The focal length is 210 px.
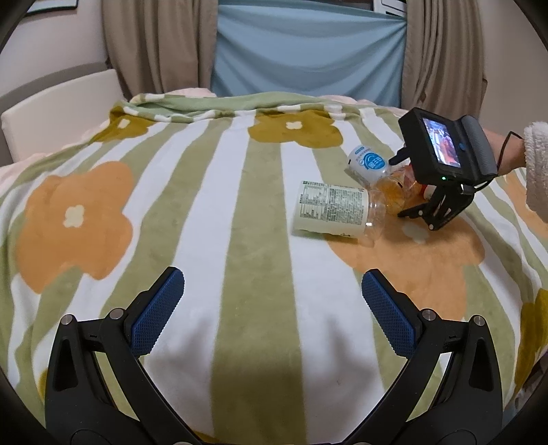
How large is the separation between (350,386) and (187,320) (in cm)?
13.9

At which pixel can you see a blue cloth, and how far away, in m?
(308, 48), 0.756 m

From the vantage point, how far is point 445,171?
0.137 meters

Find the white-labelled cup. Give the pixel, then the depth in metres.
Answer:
(332,212), 0.204 metres

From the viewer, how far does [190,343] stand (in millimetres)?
135

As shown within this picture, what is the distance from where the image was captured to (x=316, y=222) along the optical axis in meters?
0.213

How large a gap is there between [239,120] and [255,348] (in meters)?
0.521

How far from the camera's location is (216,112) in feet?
1.816

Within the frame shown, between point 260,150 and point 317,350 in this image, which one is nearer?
point 317,350

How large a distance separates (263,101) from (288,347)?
61.5 cm

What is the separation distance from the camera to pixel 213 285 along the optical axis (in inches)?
7.04

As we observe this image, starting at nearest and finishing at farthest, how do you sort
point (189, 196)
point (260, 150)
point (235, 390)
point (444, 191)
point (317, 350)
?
1. point (235, 390)
2. point (317, 350)
3. point (444, 191)
4. point (189, 196)
5. point (260, 150)

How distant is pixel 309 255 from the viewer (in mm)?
208

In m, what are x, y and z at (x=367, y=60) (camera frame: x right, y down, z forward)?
(0.468, -0.778, 0.776)

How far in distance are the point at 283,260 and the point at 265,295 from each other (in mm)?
42

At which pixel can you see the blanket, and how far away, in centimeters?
(239, 205), 26.4 centimeters

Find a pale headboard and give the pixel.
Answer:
(58, 102)

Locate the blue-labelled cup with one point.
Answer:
[368,164]

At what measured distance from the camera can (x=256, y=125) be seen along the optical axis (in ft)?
1.583

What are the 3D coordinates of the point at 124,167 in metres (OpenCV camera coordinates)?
(-0.288, -0.092, 0.329)

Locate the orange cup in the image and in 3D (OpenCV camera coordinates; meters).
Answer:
(394, 191), at (0.158, -0.032, 0.247)

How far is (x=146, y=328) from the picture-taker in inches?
2.57

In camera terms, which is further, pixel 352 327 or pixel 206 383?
pixel 352 327
